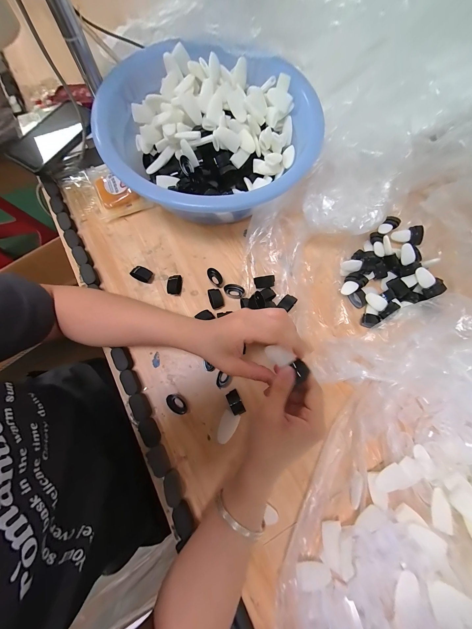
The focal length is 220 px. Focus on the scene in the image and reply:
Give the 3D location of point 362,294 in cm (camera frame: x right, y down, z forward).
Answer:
(21.2, -3.3, 37.6)

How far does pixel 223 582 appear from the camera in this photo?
22.4cm

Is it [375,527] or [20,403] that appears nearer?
[20,403]

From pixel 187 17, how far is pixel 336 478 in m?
0.723

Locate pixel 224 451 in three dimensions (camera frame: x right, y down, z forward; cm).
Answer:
(-1.5, 19.1, 31.1)

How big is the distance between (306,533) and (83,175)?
0.680 meters

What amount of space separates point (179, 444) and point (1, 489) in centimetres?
18.1

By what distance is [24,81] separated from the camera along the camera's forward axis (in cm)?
51.7

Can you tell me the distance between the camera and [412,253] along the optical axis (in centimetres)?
36.7

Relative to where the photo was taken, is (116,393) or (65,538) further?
(116,393)

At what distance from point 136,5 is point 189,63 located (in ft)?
1.255

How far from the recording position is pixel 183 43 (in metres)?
0.381

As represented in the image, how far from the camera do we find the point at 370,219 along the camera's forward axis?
1.092 ft

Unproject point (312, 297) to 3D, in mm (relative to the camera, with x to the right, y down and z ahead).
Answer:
(128, -28, 376)

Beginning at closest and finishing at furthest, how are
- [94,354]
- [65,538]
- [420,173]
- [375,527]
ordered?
[65,538], [375,527], [420,173], [94,354]

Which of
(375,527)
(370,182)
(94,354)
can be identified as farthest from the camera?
(94,354)

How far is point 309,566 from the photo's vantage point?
10.80 inches

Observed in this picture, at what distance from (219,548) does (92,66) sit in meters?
0.735

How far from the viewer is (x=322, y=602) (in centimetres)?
27.3

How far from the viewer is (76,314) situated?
0.935 ft

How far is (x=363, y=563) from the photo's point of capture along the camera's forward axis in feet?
0.892

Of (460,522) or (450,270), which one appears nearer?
(460,522)

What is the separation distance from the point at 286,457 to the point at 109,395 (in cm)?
34.2
